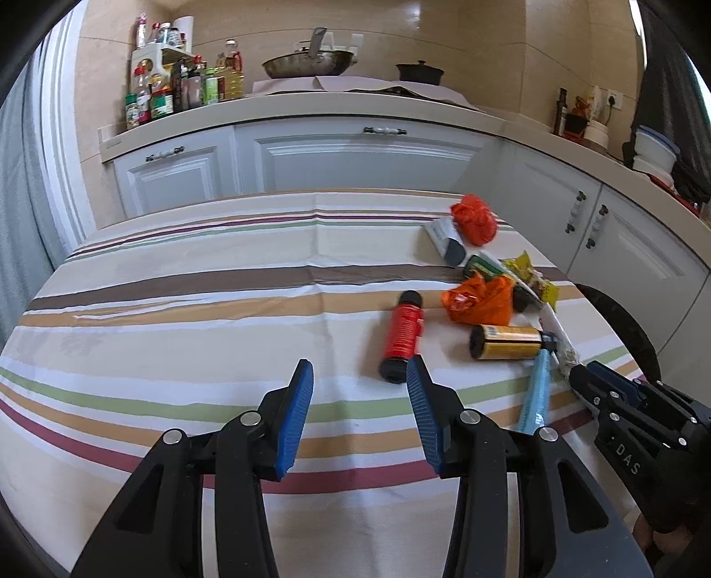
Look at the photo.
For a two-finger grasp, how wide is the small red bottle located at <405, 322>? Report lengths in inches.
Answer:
0.8 inches
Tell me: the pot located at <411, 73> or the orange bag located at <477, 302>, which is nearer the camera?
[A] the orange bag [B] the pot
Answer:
[A] the orange bag
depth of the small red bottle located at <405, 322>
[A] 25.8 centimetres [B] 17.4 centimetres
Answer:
[B] 17.4 centimetres
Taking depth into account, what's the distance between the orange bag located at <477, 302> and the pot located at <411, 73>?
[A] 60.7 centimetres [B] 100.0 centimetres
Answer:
[B] 100.0 centimetres
